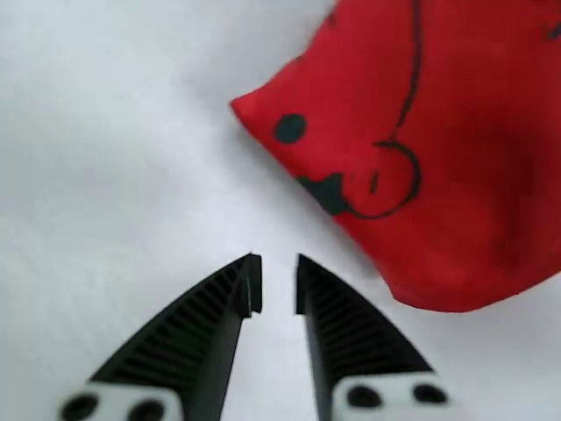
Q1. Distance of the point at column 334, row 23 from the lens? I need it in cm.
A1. 15.4 cm.

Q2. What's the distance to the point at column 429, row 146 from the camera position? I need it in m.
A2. 0.172 m.

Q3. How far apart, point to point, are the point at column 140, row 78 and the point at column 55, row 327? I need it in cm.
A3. 14.2 cm.

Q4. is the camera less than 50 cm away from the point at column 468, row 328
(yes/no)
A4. Yes.

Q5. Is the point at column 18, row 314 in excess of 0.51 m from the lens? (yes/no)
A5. No.

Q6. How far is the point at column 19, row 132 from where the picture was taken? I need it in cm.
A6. 17.2 cm.

